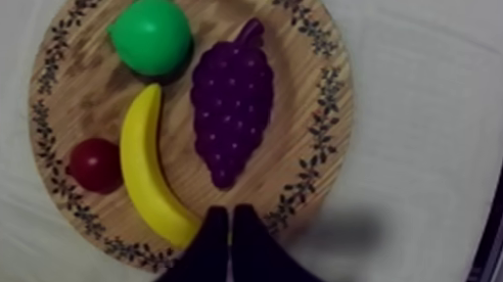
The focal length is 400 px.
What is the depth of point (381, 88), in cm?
32.7
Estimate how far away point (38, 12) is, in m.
0.405
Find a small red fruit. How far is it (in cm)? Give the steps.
Position in the image: (94, 165)
Edge pixels: (95, 138), (95, 192)
Apparent size = 192 - 138 = 54 px
Physical size ≈ 5.0 cm
Depth = focal length × physical size / apparent size = 400 × 5.0 / 54 = 37.0 cm
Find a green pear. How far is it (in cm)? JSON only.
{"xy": [149, 36], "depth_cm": 31.0}
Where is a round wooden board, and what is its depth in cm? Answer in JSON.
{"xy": [295, 34], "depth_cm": 33.6}
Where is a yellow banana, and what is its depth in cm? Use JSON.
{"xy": [144, 169], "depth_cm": 33.3}
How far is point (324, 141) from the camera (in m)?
0.328
